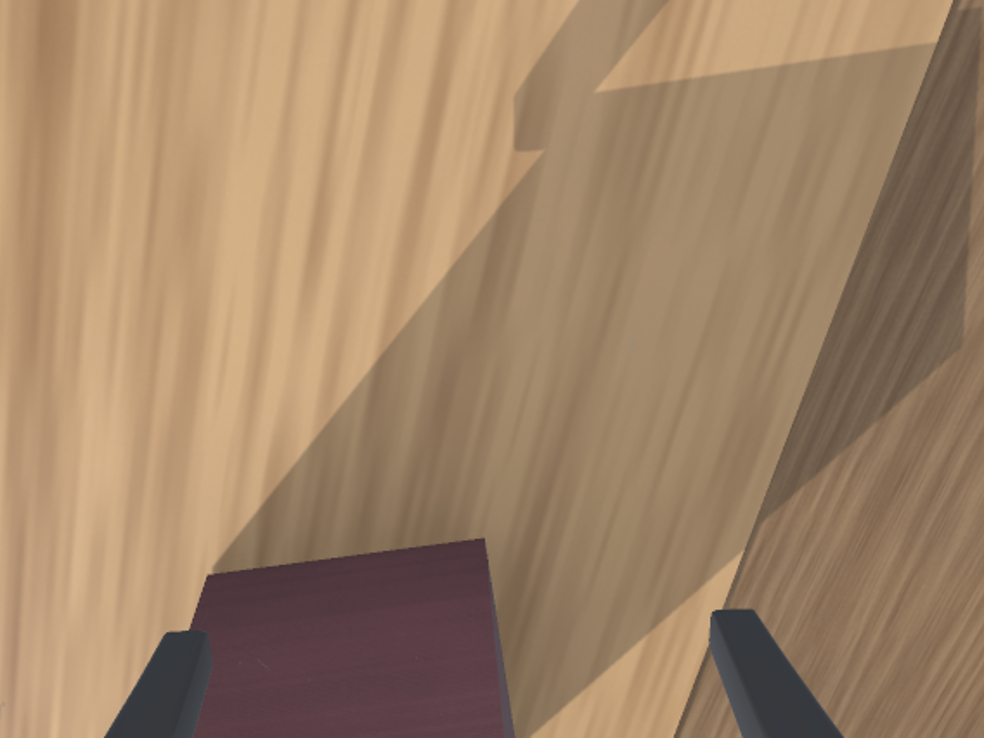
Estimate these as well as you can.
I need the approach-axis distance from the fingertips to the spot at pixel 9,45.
0.043 meters.
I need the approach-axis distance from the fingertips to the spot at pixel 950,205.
0.047 meters.
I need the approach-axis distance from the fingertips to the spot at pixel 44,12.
0.043 meters.
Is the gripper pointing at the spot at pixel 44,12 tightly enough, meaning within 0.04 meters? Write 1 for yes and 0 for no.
0
